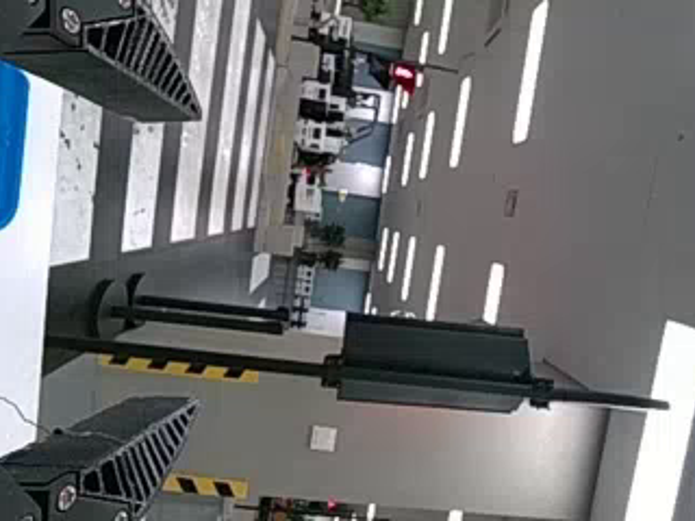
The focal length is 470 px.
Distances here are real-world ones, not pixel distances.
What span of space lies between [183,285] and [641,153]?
3.069 metres

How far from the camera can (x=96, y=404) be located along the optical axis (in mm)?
2358

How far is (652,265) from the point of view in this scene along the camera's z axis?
2290mm

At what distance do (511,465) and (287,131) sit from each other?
17.418ft

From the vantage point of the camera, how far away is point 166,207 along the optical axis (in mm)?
2943

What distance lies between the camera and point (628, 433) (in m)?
2.302

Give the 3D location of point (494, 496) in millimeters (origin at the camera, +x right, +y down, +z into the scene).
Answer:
(776, 1250, 2443)

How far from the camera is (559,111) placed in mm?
3513

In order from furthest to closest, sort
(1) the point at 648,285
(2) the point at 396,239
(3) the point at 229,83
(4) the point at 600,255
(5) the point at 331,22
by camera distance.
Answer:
(2) the point at 396,239, (5) the point at 331,22, (3) the point at 229,83, (4) the point at 600,255, (1) the point at 648,285

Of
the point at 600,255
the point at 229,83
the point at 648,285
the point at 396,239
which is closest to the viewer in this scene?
the point at 648,285

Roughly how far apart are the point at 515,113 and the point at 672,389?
122.45 inches

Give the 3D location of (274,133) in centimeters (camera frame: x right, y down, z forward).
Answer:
(-99.5, -175.5, 653.2)

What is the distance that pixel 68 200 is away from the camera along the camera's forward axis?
6.175ft

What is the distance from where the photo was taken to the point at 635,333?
2363 millimetres

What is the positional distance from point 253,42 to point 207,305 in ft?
10.195

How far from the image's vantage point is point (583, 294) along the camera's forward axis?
290.5cm

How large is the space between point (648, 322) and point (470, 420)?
1026mm

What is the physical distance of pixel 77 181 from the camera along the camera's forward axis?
192.1 centimetres

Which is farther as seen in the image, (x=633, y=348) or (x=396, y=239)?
(x=396, y=239)

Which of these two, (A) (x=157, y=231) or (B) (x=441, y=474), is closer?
(B) (x=441, y=474)

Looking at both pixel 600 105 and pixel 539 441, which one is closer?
pixel 539 441

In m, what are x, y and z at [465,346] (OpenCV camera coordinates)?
(0.444, 0.321, 1.740)

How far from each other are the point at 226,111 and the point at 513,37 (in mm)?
3002
